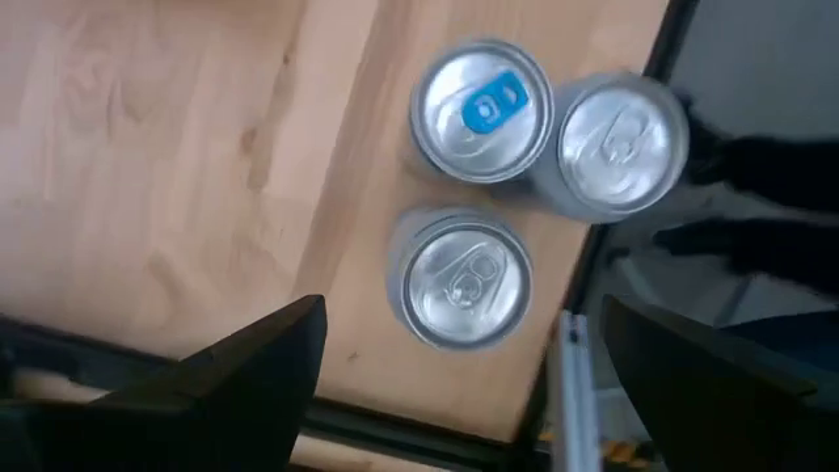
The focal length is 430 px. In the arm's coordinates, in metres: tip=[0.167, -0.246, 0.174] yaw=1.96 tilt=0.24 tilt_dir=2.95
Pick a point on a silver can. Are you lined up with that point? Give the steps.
Silver can: pixel (467, 278)
Where the gripper would land: (431, 268)
Error right in the picture: about 0.015 m
Error up in the picture: about -0.004 m
Picture right, in the arm's axes = (cos(yaw), sin(yaw)) = (cos(1.96), sin(1.96)) = (-0.379, 0.925)
Picture up, in the arm's axes = (-sin(yaw), cos(yaw)) = (-0.925, -0.379)
Move = error right * picture right + error up * picture up = 0.015 * (-0.379, 0.925) + (-0.004) * (-0.925, -0.379) = (-0.002, 0.015) m
Target = tip + move = (0.167, -0.246) + (-0.002, 0.015) = (0.165, -0.231) m
Length of the move = sqrt((-0.002)^2 + 0.015^2) = 0.015 m
Lined up (within 0.02 m)? 0.015 < 0.02, so yes
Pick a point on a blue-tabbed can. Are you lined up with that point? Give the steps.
Blue-tabbed can: pixel (481, 108)
Where the gripper would land: (431, 268)
Error right in the picture: about 0.018 m
Error up in the picture: about 0.060 m
Picture right, in the arm's axes = (cos(yaw), sin(yaw)) = (cos(1.96), sin(1.96)) = (-0.379, 0.925)
Picture up, in the arm's axes = (-sin(yaw), cos(yaw)) = (-0.925, -0.379)
Move = error right * picture right + error up * picture up = 0.018 * (-0.379, 0.925) + 0.060 * (-0.925, -0.379) = (-0.062, -0.006) m
Target = tip + move = (0.167, -0.246) + (-0.062, -0.006) = (0.105, -0.252) m
Length of the move = sqrt((-0.062)^2 + (-0.006)^2) = 0.062 m
Lined up (within 0.02 m)? 0.062 >= 0.02, so no
